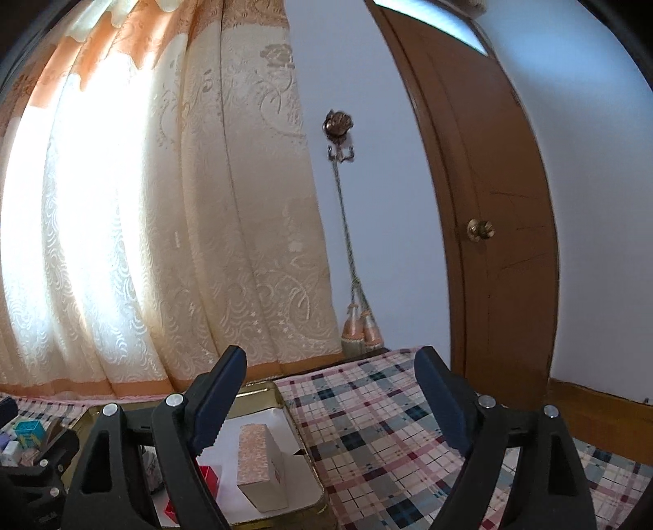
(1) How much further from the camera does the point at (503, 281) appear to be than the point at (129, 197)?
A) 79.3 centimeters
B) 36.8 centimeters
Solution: B
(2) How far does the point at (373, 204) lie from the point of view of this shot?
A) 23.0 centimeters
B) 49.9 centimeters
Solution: B
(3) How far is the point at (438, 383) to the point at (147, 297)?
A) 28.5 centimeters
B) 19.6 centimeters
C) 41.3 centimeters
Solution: C
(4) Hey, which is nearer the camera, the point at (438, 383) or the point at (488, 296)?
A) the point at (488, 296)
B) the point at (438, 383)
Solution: B
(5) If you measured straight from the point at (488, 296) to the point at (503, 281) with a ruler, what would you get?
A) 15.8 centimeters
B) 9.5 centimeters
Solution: B
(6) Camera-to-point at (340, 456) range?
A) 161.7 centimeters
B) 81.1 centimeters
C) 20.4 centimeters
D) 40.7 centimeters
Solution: C
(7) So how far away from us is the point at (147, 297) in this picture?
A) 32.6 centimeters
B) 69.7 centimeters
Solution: A
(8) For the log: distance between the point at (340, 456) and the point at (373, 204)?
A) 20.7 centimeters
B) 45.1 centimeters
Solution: B
